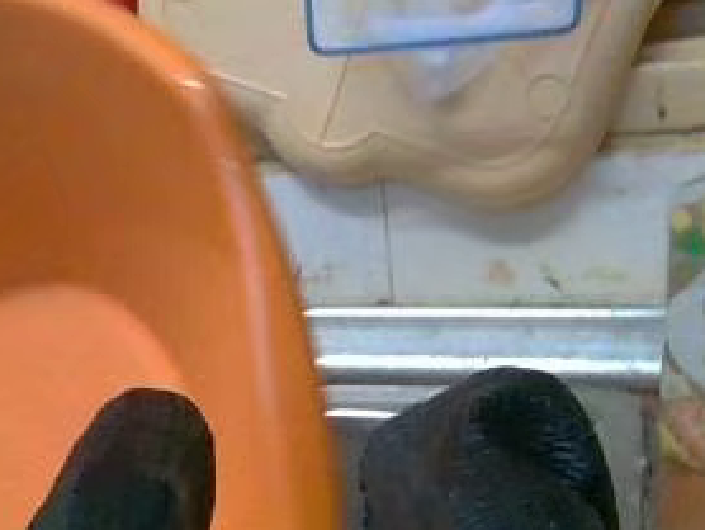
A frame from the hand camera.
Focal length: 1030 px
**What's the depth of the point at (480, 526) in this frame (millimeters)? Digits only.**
71

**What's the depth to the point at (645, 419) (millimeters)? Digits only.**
489

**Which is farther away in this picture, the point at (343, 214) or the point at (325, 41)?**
point at (343, 214)

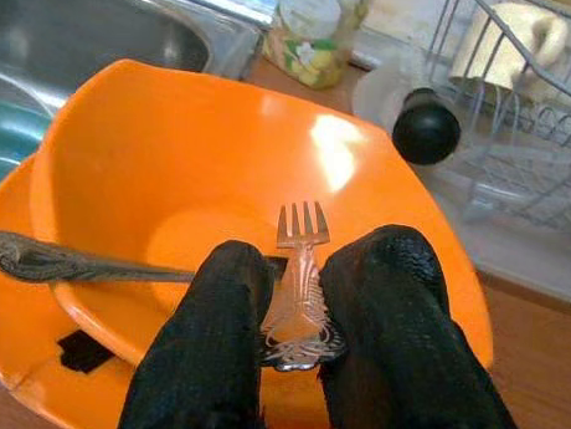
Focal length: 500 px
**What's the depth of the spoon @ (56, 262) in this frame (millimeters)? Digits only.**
147

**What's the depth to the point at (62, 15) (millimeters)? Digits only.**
501

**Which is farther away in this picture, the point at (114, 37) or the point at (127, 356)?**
point at (114, 37)

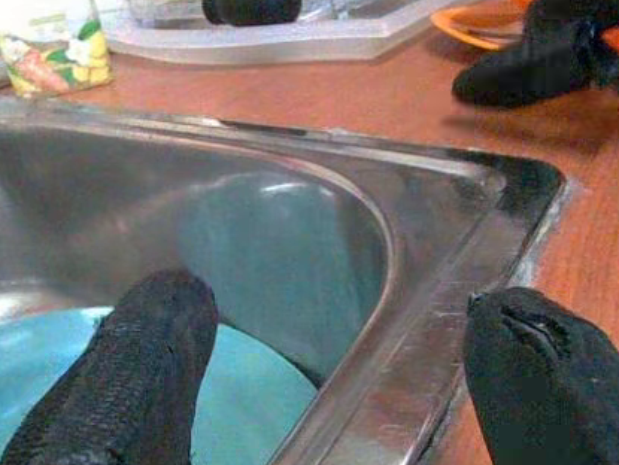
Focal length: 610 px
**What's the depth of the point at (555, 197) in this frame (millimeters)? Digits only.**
233

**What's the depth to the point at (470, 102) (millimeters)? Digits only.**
336

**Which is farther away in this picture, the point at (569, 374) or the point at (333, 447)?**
point at (333, 447)

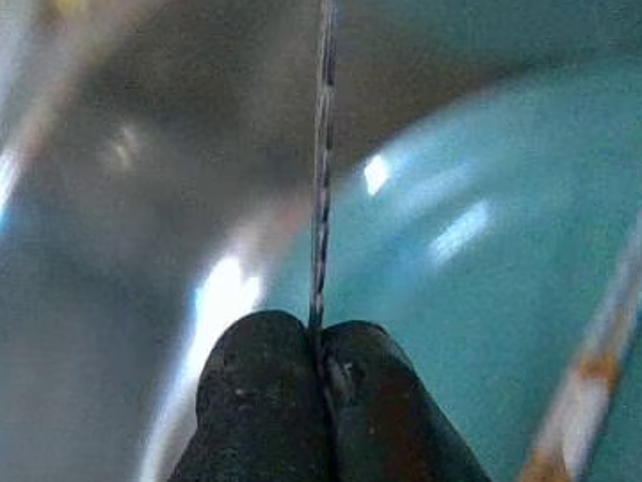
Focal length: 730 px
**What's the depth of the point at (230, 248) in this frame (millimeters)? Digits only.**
398

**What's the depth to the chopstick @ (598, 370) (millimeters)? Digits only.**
211

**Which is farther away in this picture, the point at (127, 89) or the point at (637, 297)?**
point at (127, 89)

